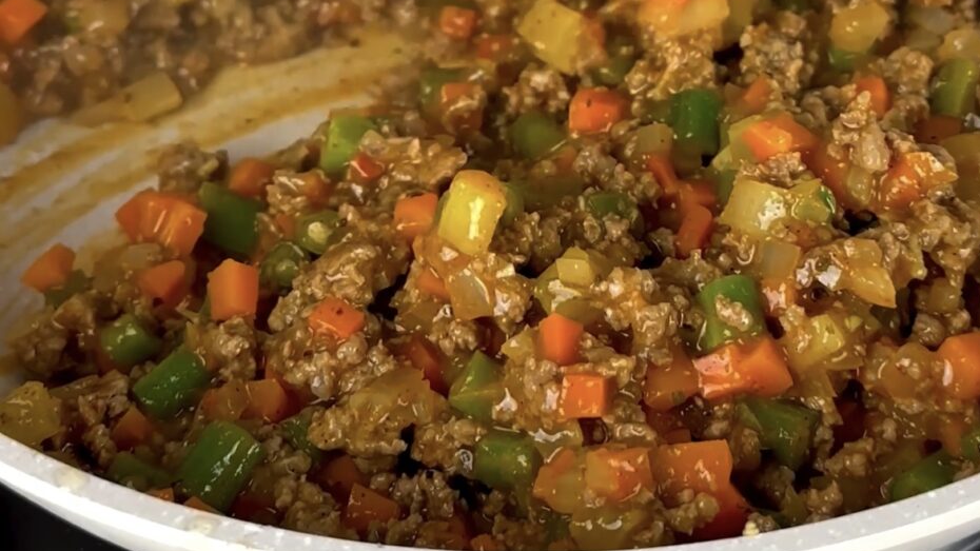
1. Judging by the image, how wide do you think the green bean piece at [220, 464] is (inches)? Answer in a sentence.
The real-world width of the green bean piece at [220, 464] is close to 0.4 inches.
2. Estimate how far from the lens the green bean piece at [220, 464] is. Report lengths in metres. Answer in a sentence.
The distance between the lens and the green bean piece at [220, 464] is 0.305 metres.
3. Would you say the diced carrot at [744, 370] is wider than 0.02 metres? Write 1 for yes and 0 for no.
0
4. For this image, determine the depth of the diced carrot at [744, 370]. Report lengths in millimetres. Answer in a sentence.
Seen from the camera, the diced carrot at [744, 370] lies at a depth of 306 millimetres.
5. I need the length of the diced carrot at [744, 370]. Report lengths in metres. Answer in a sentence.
Measured along its longest side, the diced carrot at [744, 370] is about 0.014 metres.
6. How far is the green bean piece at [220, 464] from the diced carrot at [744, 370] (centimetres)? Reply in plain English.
Straight-line distance, the green bean piece at [220, 464] to the diced carrot at [744, 370]: 8.6 centimetres.
